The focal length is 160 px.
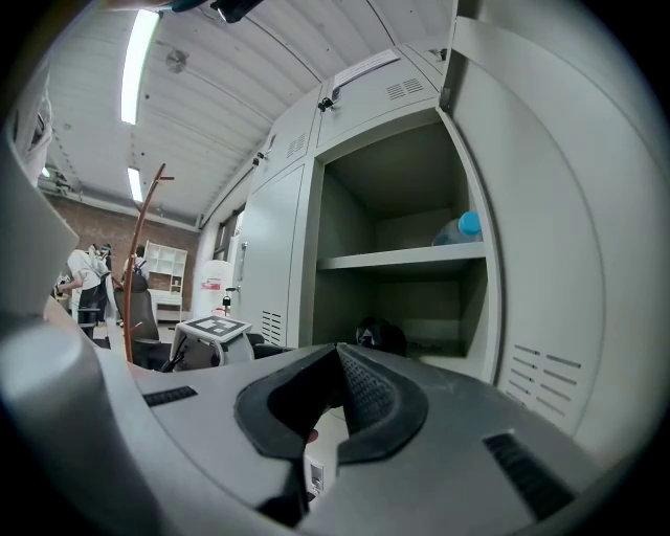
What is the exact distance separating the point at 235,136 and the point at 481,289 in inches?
106.14

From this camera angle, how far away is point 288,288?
10.43 inches

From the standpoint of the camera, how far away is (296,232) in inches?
10.85

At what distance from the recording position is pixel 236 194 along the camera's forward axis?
2.327m

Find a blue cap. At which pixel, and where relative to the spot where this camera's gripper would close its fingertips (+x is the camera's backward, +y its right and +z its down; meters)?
[470, 222], offset (-0.063, 0.185, -0.111)

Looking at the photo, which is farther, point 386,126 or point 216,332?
point 386,126

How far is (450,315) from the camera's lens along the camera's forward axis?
1.395 feet

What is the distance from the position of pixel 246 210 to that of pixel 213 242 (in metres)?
3.956

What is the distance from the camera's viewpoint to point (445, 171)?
0.959ft

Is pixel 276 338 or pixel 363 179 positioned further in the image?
pixel 363 179

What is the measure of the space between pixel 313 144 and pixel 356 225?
0.813ft

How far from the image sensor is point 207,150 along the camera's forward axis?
162.4 centimetres

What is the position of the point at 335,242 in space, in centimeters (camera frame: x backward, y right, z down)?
(-37.0, -0.2, -5.6)

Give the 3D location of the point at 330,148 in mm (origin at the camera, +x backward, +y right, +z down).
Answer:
(-266, -12, -230)

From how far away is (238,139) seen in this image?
1585 mm

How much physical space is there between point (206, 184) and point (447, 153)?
3.775 m

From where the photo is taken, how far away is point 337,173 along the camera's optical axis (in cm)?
35.2

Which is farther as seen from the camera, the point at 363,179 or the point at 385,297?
the point at 385,297
